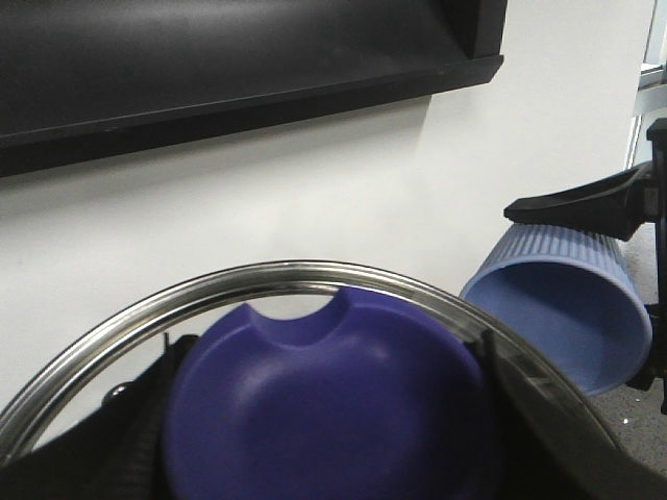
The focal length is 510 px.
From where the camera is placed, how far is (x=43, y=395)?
5.89 inches

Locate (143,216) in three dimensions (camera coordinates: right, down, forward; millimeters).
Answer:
(-142, -8, 381)

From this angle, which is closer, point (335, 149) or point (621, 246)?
point (621, 246)

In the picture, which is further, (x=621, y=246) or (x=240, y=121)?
(x=240, y=121)

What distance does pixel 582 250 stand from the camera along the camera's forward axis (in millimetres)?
253

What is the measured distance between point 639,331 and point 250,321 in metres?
0.23

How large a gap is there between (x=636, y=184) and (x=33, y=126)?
0.31 meters

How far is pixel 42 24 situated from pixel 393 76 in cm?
23.6

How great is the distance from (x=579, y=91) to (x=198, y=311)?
0.63 meters

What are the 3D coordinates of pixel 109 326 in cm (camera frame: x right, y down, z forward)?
(-7.1, 3.1, 16.3)

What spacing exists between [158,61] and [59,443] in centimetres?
28.4

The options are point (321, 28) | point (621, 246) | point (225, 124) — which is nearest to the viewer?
point (621, 246)

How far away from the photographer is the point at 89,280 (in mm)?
371

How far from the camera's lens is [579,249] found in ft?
0.84

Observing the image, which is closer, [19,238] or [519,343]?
[519,343]

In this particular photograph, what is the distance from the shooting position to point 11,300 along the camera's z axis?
34.3 centimetres

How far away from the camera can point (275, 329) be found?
0.10 m

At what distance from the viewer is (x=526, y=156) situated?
63.1 cm

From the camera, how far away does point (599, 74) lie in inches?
26.31

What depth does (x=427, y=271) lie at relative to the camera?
592 millimetres

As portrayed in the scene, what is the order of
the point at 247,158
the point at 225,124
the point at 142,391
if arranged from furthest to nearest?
1. the point at 247,158
2. the point at 225,124
3. the point at 142,391

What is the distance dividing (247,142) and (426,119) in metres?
0.20

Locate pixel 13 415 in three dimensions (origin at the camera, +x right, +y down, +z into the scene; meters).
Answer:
(-0.091, 0.054, 0.146)
